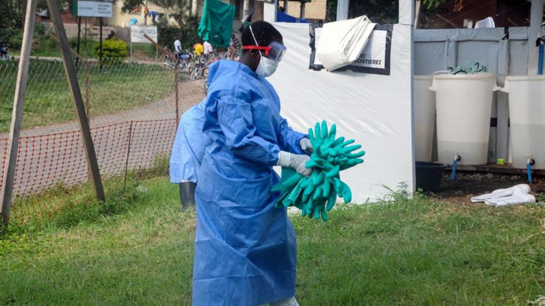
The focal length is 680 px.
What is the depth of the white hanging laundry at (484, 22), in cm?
1018.8
